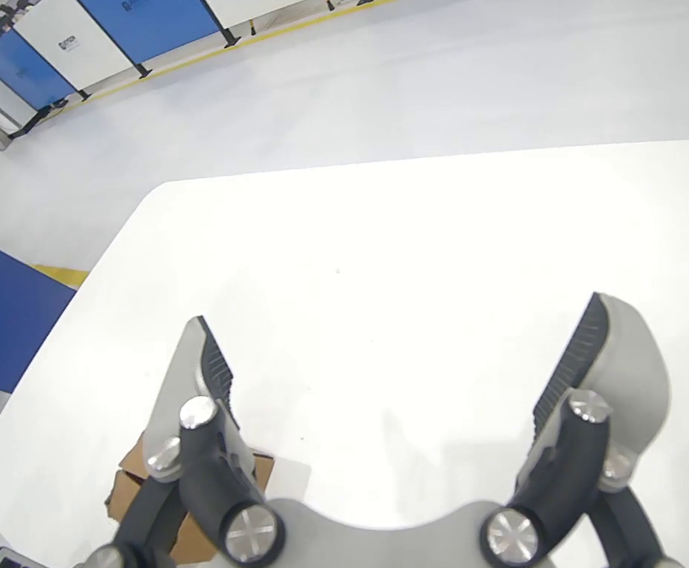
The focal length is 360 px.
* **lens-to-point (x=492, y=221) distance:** 37.1 centimetres
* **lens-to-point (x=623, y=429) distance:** 6.8 centimetres
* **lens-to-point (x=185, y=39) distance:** 387.5 centimetres
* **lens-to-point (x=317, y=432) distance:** 32.6 centimetres
